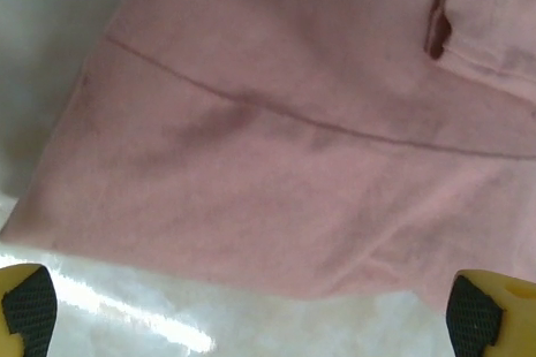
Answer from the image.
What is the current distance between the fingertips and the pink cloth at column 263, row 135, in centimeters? 5.6
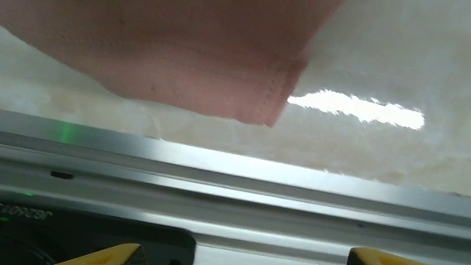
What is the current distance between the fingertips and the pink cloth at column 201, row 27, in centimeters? 8.1
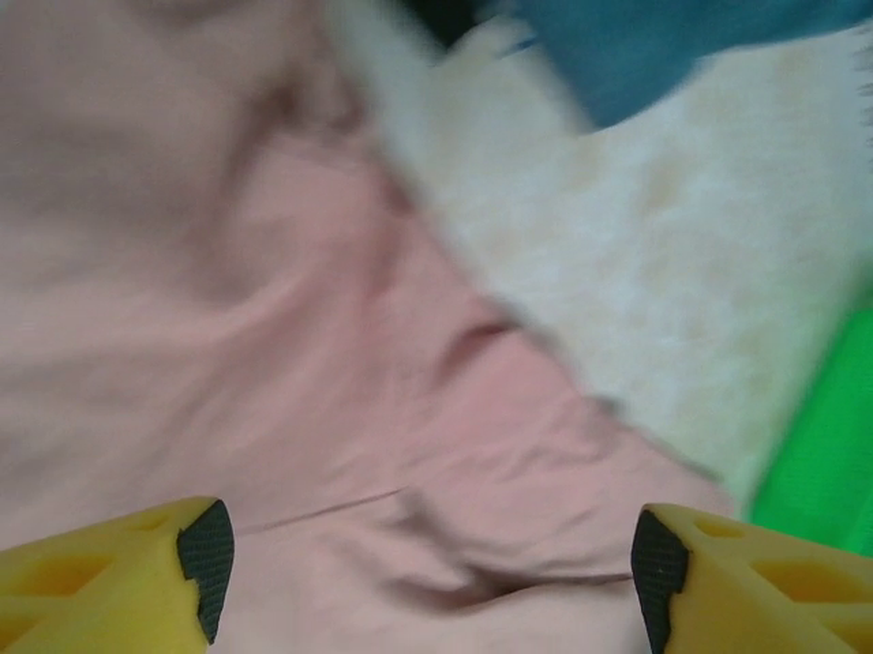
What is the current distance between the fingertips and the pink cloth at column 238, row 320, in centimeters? 14.2
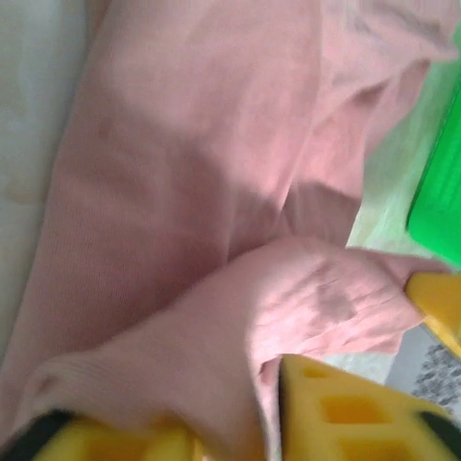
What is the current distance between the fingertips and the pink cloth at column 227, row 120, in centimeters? 7.8
